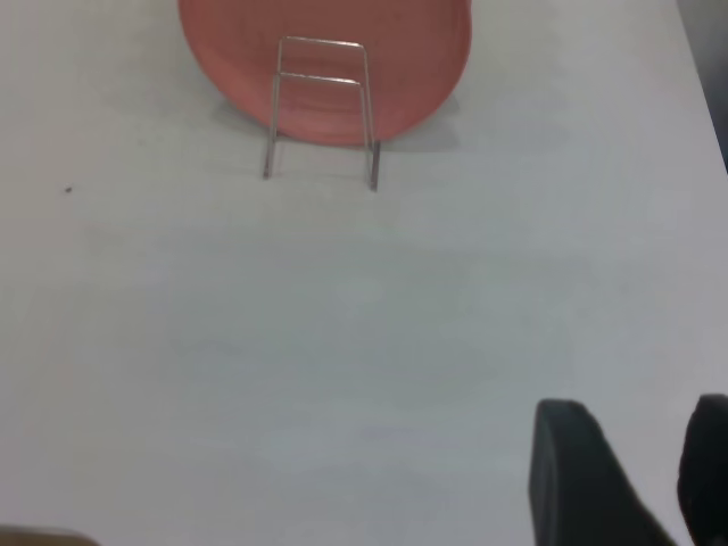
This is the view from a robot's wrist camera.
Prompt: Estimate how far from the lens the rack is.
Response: 0.529 meters

